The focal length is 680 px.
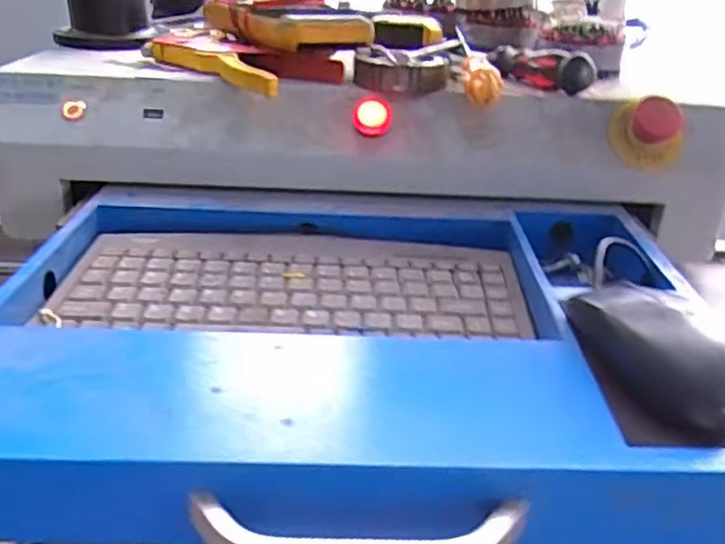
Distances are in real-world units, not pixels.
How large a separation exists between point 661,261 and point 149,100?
0.400m

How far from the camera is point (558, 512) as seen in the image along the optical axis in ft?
0.986

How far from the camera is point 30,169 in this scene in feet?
1.740

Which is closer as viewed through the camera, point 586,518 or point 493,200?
point 586,518

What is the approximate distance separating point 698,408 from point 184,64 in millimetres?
469

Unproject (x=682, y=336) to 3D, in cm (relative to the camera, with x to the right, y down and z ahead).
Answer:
(15.1, 3.0, 31.3)

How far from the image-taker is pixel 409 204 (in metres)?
0.538

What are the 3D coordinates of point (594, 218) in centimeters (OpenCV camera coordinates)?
(18.3, -4.2, 52.4)

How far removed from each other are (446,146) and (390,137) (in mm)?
44

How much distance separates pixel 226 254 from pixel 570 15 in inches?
16.60

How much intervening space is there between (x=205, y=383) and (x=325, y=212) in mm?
221

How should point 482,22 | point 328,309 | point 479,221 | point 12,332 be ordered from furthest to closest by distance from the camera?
point 482,22 → point 479,221 → point 328,309 → point 12,332

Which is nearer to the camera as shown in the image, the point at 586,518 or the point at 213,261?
the point at 586,518

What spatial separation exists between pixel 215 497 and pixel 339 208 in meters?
0.295

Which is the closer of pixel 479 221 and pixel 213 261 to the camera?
pixel 213 261

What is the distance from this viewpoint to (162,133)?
52.9 cm

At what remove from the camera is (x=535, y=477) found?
29.0cm

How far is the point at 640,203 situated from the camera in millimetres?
545

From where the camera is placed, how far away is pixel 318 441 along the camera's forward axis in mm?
316

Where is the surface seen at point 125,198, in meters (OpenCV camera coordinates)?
(-0.178, -0.055, 0.521)

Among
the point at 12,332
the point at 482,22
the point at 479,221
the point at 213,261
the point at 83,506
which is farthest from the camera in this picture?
the point at 482,22

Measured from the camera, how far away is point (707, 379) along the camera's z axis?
11.93 inches

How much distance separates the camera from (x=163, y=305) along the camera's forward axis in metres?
0.421
